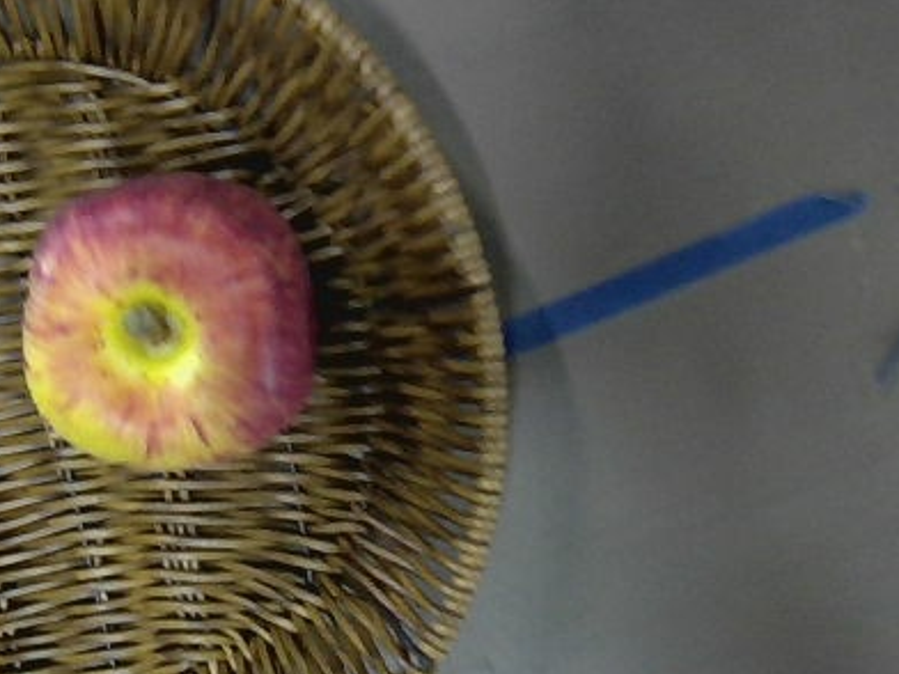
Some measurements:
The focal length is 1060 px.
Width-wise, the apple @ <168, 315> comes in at 64 mm.
